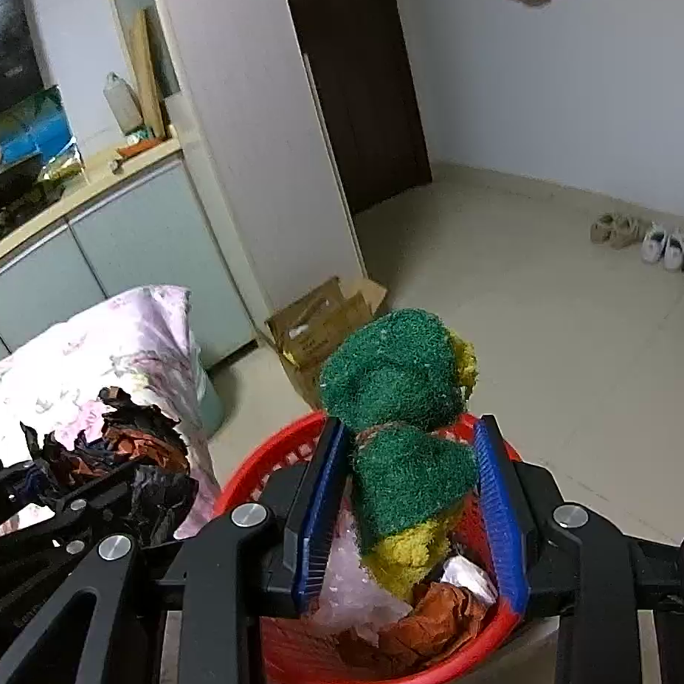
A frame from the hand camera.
Teleop here, how wide is the sponge @ (408, 474) so I can set the jaws in centimetres?
3 cm
Which is closest to the camera between the sponge @ (408, 474) and the basket @ (297, 657)?
the sponge
How far would I have to move to get from the basket @ (297, 657) to the sponge @ (408, 474) in a straight line in centimetres?
21 cm
